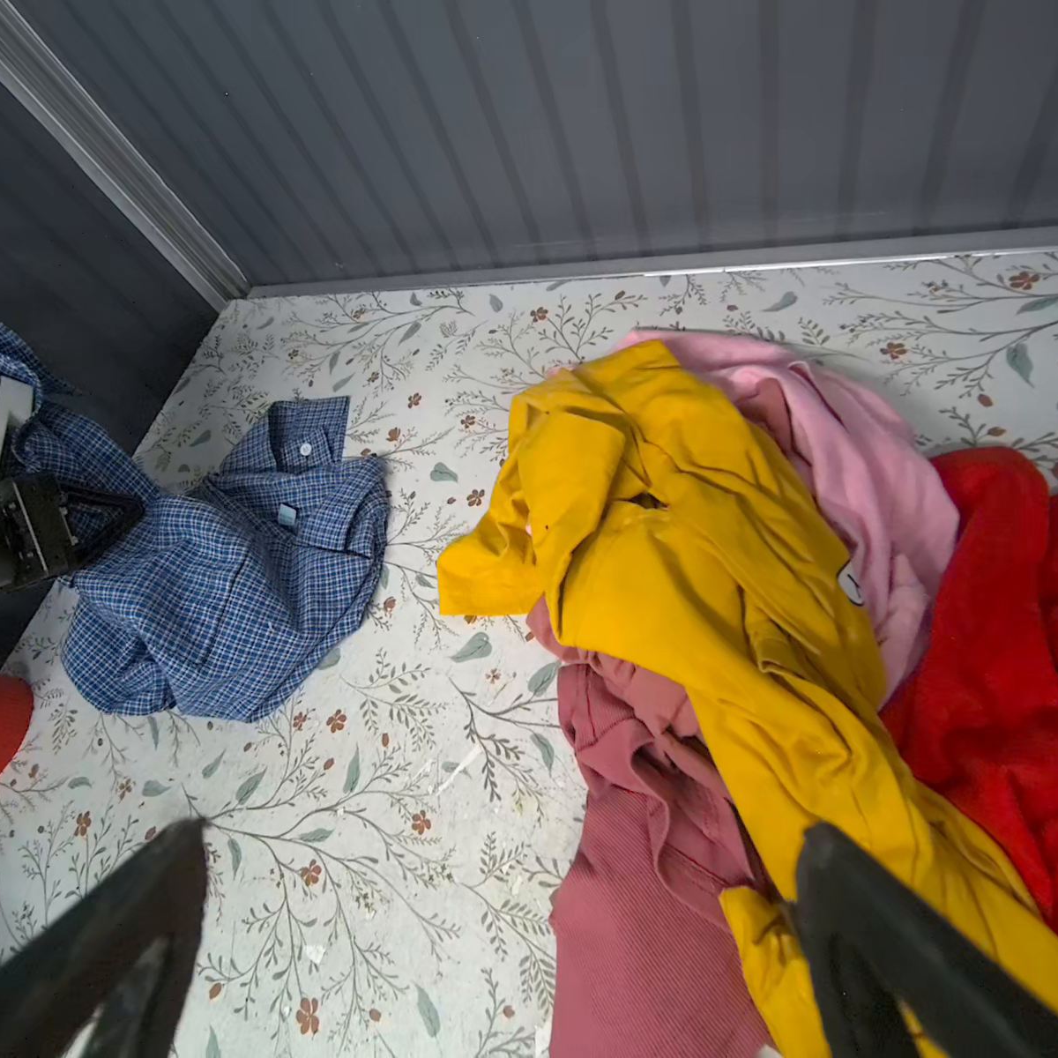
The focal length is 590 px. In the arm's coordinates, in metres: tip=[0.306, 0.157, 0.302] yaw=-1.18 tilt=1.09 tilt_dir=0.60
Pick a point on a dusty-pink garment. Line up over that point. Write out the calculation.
Dusty-pink garment: pixel (641, 879)
Going straight down, the gripper lands at: (681, 903)
Gap right in the image ~ -0.017 m
Gap up in the image ~ 0.009 m
Image right, in the arm's axes = (cos(yaw), sin(yaw)) = (cos(-1.18), sin(-1.18)) = (0.381, -0.925)
Image up, in the arm's axes = (-sin(yaw), cos(yaw)) = (0.925, 0.381)
Move = gap right * image right + gap up * image up = -0.017 * (0.381, -0.925) + 0.009 * (0.925, 0.381) = (0.002, 0.019) m
New position = tip + move = (0.306, 0.157) + (0.002, 0.019) = (0.308, 0.176) m
Distance to move = sqrt(0.002**2 + 0.019**2) = 0.019 m
Already lined up (within 0.02 m)? 0.019 < 0.02, so yes
